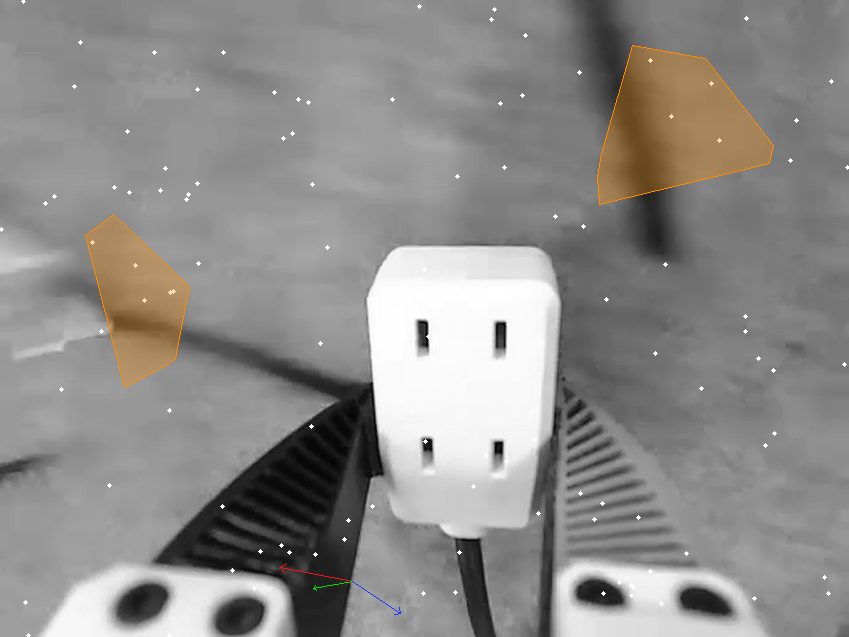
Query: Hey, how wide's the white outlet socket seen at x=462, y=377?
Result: about 3.3 centimetres
